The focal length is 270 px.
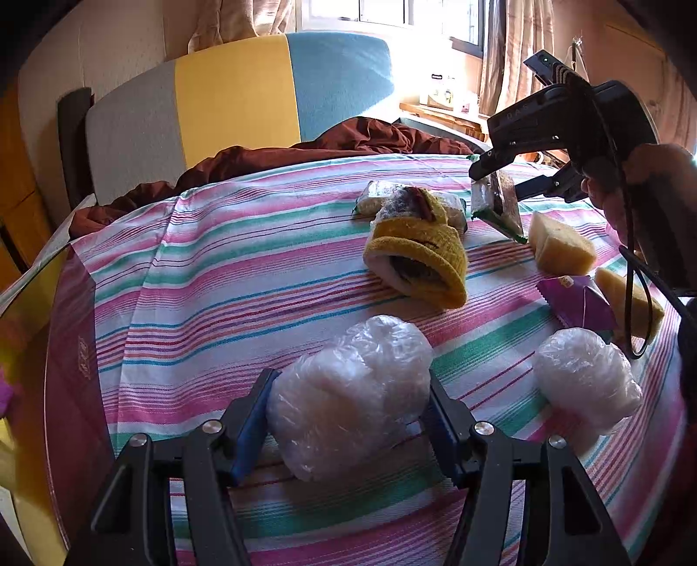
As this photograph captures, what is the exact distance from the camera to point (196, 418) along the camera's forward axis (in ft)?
0.352

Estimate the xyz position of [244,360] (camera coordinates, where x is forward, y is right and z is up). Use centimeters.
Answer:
(12.9, -5.3, -2.9)

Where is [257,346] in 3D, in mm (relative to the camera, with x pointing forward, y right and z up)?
(136, -48, -22)

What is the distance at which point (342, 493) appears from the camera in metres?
0.085

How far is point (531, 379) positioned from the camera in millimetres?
118

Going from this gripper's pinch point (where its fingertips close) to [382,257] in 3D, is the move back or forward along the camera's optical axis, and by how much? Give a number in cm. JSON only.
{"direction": "forward", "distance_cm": 2.5}

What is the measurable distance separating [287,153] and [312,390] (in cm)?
37.3

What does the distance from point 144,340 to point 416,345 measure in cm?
16.4

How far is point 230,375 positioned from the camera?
0.123m

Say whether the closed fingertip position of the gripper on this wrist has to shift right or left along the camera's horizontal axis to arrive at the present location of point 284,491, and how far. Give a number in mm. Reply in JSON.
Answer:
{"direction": "left", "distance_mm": 24}

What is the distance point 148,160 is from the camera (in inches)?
22.89

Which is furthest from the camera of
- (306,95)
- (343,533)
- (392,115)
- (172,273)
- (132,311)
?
(392,115)

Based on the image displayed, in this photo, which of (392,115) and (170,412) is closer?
(170,412)

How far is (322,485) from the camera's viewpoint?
8.7 cm

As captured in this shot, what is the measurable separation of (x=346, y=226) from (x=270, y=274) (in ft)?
0.266

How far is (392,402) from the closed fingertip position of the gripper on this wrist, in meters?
0.046

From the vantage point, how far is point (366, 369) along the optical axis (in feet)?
0.295

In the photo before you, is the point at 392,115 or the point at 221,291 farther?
the point at 392,115

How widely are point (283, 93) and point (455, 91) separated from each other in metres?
0.769

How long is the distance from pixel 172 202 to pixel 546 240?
1.377 ft

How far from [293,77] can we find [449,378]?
0.919 metres

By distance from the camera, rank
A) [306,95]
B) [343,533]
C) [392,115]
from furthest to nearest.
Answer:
[392,115]
[306,95]
[343,533]

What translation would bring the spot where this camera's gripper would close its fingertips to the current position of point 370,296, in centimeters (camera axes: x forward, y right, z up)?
(3.1, 1.5, 4.0)

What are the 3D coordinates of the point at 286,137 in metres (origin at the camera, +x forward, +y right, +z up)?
(0.722, -0.192, 0.534)

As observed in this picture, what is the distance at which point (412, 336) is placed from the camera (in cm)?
10.1

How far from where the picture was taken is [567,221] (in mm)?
263
